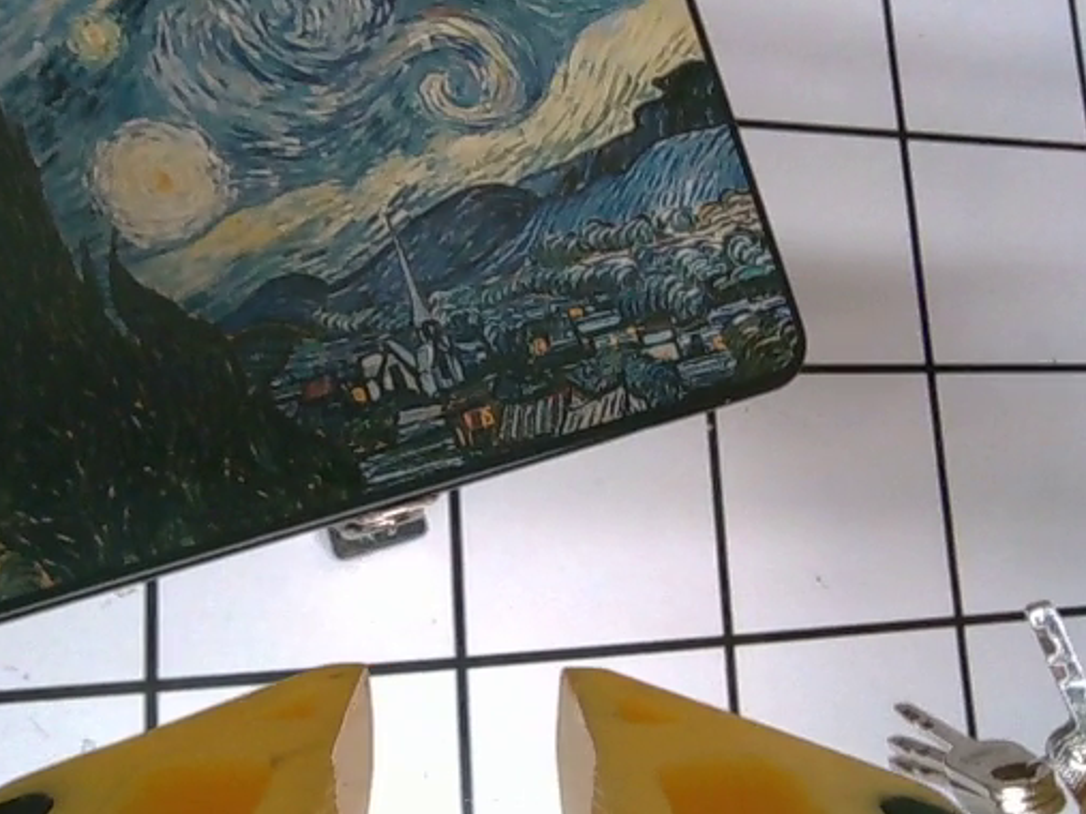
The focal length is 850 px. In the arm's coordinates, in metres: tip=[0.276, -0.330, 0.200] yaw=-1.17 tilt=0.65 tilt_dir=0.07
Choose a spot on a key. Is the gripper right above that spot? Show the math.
Key: pixel (997, 780)
Going straight down, the gripper lands at: (317, 588)
Error right in the image ≈ 0.102 m
Error up in the image ≈ -0.024 m
Image right, in the arm's axes = (cos(yaw), sin(yaw)) = (cos(-1.17), sin(-1.17)) = (0.390, -0.921)
Image up, in the arm's axes = (-sin(yaw), cos(yaw)) = (0.921, 0.390)
Move = error right * image right + error up * image up = 0.102 * (0.390, -0.921) + (-0.024) * (0.921, 0.390) = (0.018, -0.103) m
Goal = tip + move = (0.276, -0.330) + (0.018, -0.103) = (0.294, -0.433) m
Distance to move = sqrt(0.018^2 + (-0.103)^2) = 0.105 m
Lined up (within 0.02 m)? 0.105 >= 0.02, so no
